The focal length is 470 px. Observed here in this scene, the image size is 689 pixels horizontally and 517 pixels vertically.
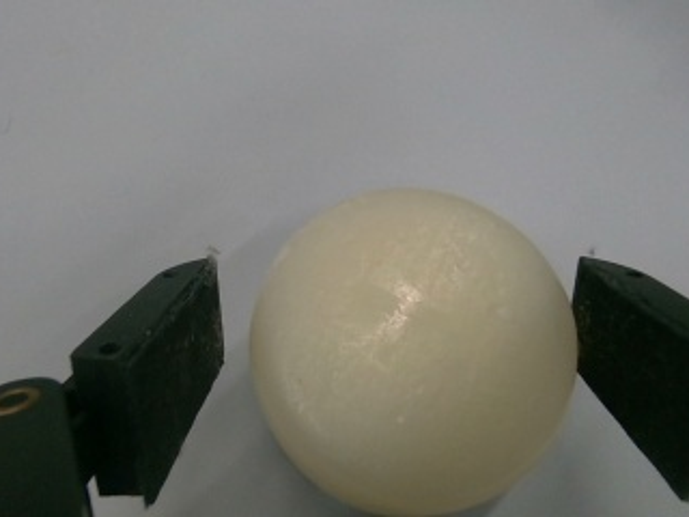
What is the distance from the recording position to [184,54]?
0.549ft

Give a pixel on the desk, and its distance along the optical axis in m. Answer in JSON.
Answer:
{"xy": [52, 130], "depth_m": 0.153}

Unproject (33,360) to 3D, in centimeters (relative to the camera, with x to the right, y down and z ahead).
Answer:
(-8.0, 2.6, 12.0)

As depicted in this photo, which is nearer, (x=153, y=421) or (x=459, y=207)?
(x=153, y=421)

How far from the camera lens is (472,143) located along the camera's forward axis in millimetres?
150

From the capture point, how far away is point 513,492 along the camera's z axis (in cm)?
10.7

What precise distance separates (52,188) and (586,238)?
16.1 centimetres

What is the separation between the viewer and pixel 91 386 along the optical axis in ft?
0.206

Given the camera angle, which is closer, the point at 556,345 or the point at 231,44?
the point at 556,345

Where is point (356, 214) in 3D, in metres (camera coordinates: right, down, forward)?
(0.002, -0.009, 0.099)

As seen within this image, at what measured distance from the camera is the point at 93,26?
0.173 meters

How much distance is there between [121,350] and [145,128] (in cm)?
11.1

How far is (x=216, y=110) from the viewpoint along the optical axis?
0.156 meters

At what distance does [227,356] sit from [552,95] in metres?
0.135

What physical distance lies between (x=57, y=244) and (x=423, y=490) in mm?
119

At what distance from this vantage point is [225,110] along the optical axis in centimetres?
15.6

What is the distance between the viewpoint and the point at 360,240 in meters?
0.095

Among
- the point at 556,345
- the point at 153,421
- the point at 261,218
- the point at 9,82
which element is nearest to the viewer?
the point at 153,421
